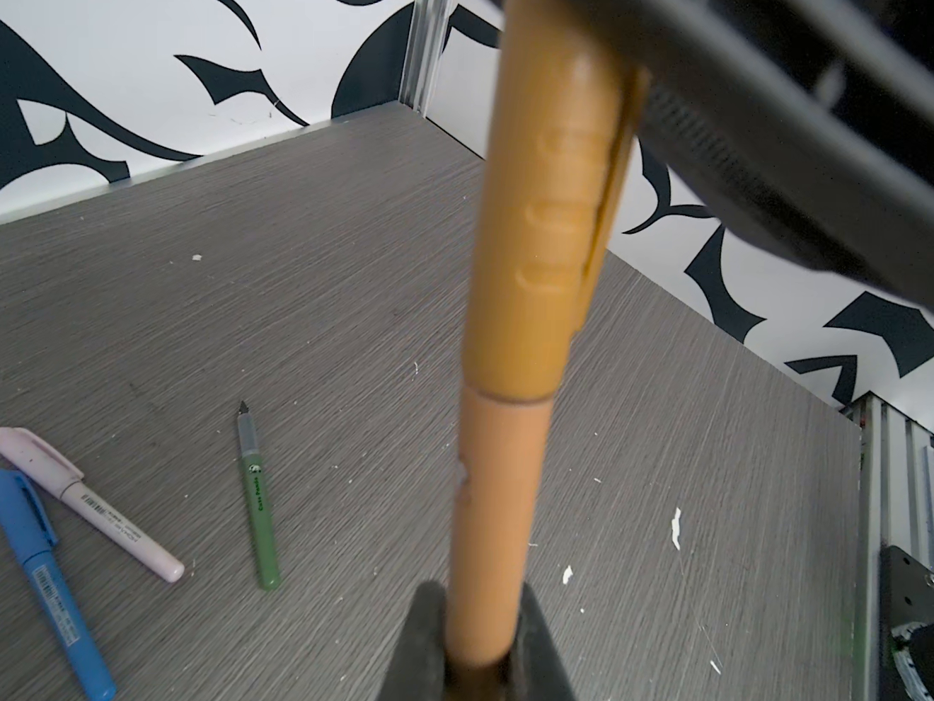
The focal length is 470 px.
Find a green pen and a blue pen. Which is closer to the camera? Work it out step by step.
Green pen: at (250, 458), depth ≈ 31.9 cm
Blue pen: at (10, 491), depth ≈ 26.9 cm
Comparison: 26.9 < 31.9
Closer to the camera: blue pen
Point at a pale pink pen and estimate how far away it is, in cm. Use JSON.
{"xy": [24, 449], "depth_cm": 28.3}
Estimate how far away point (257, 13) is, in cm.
50.5
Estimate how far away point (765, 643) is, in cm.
35.1
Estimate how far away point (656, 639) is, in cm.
32.9
